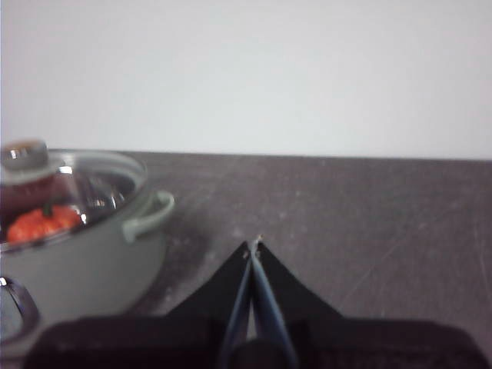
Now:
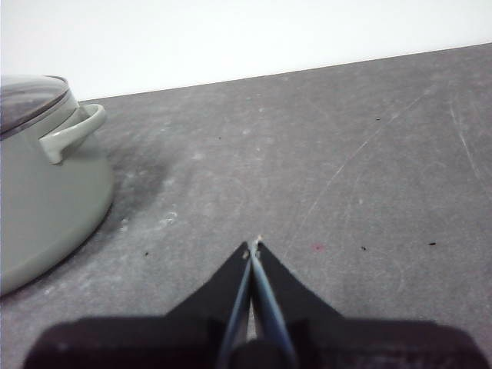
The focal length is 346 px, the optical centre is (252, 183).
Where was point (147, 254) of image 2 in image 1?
hidden
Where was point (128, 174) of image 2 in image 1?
[175, 241]
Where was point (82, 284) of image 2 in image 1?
hidden
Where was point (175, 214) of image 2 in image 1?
hidden
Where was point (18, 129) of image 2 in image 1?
[110, 214]
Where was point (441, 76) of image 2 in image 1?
[469, 190]
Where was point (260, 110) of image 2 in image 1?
[297, 193]
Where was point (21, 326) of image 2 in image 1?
out of view
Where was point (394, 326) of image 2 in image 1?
on the gripper
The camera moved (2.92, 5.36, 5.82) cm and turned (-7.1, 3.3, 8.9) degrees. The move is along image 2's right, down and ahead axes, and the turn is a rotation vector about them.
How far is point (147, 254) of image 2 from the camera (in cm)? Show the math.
Match in image 1: hidden, so can't triangulate
Estimated depth ≈ 32.7 cm
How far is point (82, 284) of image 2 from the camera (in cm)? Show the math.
Match in image 1: hidden, so can't triangulate
Estimated depth ≈ 30.8 cm
